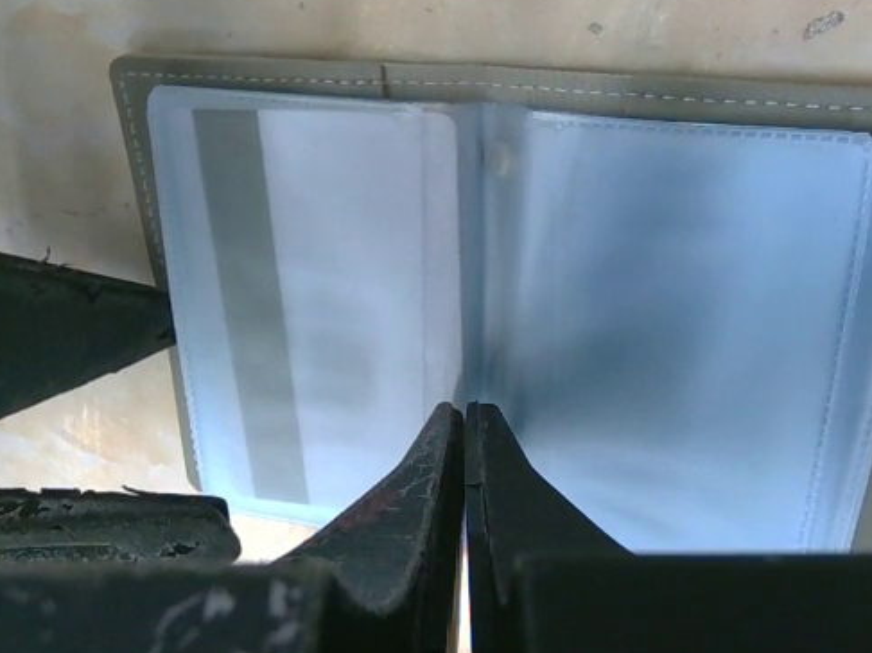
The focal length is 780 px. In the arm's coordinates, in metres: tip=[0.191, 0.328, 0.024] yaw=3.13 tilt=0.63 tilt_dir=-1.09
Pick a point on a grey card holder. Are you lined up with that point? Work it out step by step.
Grey card holder: at (666, 259)
Where the gripper would land if lowered vertically: (488, 392)
Offset right in the image ≈ 0.035 m
Offset up in the image ≈ 0.033 m
Image right, in the arm's axes = (cos(yaw), sin(yaw)) = (cos(3.13), sin(3.13)) = (-1.000, 0.012)
Image up, in the arm's axes = (-sin(yaw), cos(yaw)) = (-0.012, -1.000)
Move = offset right · image right + offset up · image up = 0.035 · (-1.000, 0.012) + 0.033 · (-0.012, -1.000) = (-0.035, -0.033) m
Target = tip + move = (0.191, 0.328) + (-0.035, -0.033) = (0.156, 0.295) m
Length of the move = √((-0.035)² + (-0.033)²) = 0.048 m
Lined up (within 0.02 m)? 0.048 ≥ 0.02, so no
